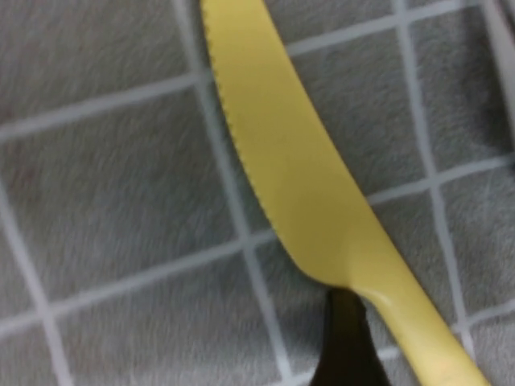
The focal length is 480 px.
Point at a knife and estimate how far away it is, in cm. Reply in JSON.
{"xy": [306, 185], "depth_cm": 11.1}
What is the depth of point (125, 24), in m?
0.101
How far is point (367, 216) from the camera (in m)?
0.114
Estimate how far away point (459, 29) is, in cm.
11.3
